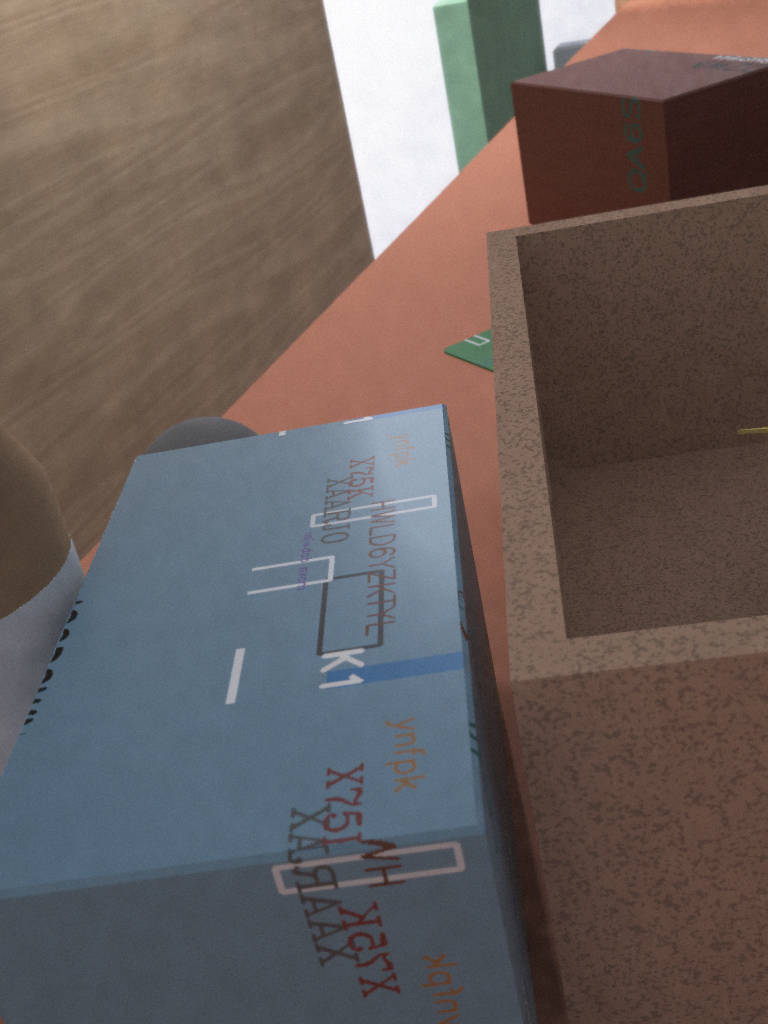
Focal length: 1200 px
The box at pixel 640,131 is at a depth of 48.2 centimeters.
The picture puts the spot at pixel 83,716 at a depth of 17.2 centimeters.
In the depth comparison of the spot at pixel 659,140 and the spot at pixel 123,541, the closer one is the spot at pixel 123,541.
